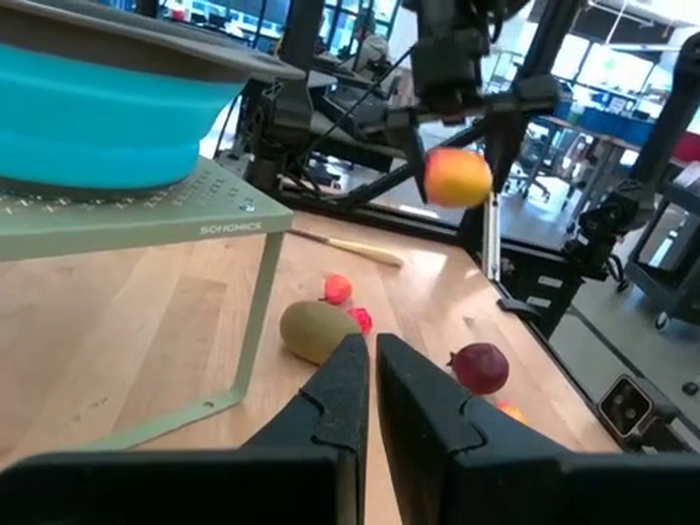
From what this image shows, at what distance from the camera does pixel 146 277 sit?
0.457 m

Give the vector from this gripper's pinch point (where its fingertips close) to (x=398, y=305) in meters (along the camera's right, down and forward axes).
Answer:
(0.053, 0.031, 0.455)

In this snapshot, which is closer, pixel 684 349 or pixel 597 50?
pixel 684 349

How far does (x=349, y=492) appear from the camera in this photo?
44mm

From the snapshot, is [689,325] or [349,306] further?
[689,325]

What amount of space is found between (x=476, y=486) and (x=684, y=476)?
2.1 cm

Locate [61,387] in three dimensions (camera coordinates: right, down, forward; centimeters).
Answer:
(-19.5, 8.4, 30.7)

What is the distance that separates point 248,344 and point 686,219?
420.8cm

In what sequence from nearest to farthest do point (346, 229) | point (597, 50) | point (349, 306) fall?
point (349, 306) → point (346, 229) → point (597, 50)

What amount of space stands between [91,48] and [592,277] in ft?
3.016

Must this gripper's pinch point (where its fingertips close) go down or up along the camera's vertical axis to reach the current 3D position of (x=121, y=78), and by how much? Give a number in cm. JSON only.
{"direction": "up", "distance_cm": 9.2}

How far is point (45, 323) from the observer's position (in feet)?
1.170

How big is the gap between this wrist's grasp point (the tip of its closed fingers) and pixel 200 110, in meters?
0.159

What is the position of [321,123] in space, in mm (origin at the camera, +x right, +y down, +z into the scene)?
(-75, -360, 1221)

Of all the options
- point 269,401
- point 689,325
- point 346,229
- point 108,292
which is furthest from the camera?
point 689,325

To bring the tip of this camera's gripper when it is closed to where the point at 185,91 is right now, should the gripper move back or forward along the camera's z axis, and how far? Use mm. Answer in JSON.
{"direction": "forward", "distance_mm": 90}

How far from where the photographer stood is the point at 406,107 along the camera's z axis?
1.455 feet

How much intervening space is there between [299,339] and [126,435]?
0.156 meters

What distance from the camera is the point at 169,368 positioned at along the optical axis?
13.97 inches

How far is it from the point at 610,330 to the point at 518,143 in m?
2.858

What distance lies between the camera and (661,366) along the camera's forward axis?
2865mm

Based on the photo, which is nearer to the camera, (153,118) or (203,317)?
(153,118)

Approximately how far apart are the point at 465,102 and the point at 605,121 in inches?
188.33

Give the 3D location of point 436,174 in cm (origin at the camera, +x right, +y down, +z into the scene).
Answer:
(7.2, -7.4, 40.0)

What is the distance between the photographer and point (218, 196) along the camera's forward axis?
278 mm

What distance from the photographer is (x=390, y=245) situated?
0.742 m

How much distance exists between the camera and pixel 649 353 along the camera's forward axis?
117.88 inches
